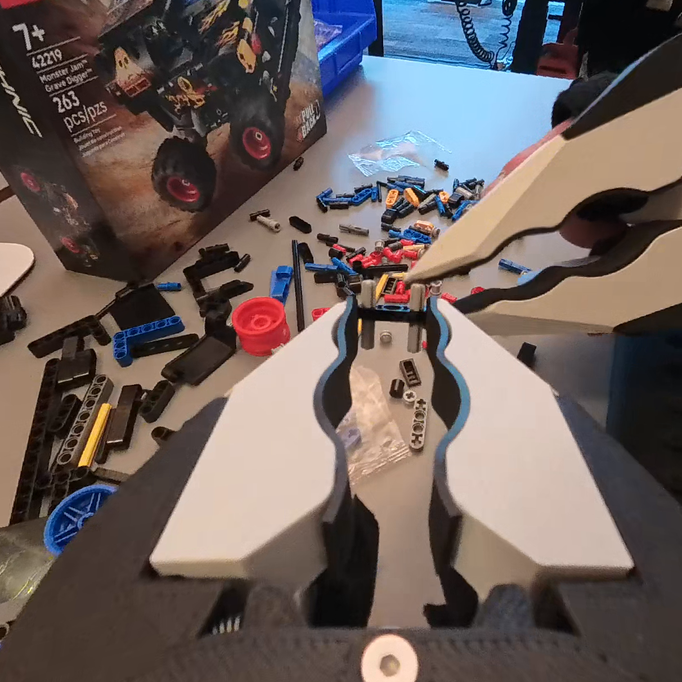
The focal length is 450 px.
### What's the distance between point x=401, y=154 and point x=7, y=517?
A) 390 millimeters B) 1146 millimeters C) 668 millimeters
A) 390 millimeters

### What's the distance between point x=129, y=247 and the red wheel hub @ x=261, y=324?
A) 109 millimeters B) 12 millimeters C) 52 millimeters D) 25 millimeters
A) 109 millimeters

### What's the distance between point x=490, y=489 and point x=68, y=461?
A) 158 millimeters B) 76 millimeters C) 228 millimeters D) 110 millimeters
C) 228 millimeters

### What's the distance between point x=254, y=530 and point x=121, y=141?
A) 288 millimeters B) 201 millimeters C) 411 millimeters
A) 288 millimeters

